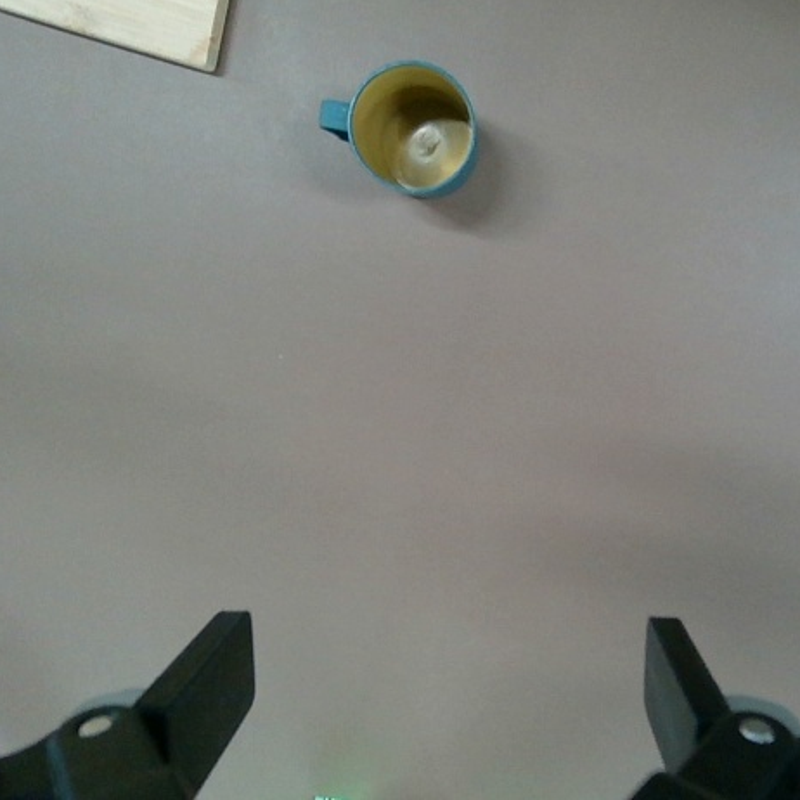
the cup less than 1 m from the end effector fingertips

Yes

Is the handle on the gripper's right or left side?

Left

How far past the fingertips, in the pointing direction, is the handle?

0.307 m

